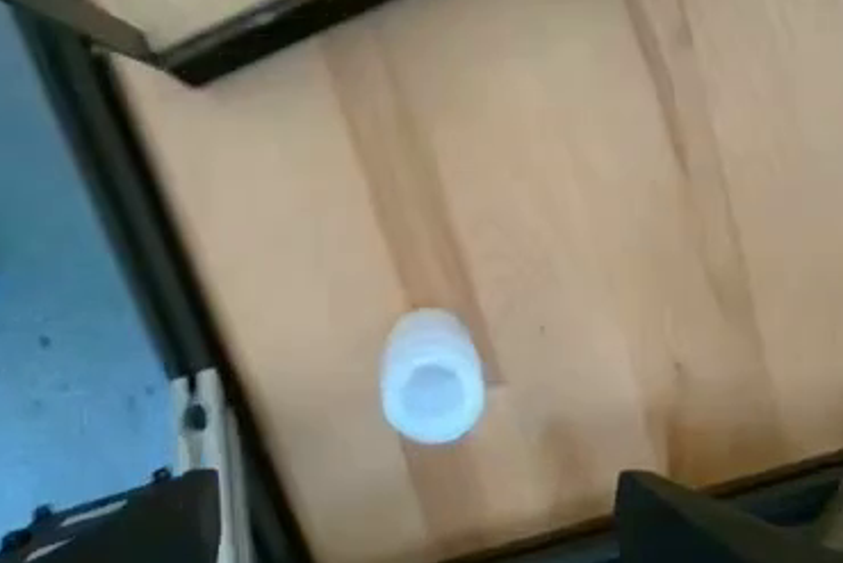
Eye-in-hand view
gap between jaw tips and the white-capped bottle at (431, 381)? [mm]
Looks like 112 mm.
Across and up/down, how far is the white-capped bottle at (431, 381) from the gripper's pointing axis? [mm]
Move the gripper 10 mm right and 25 mm down.
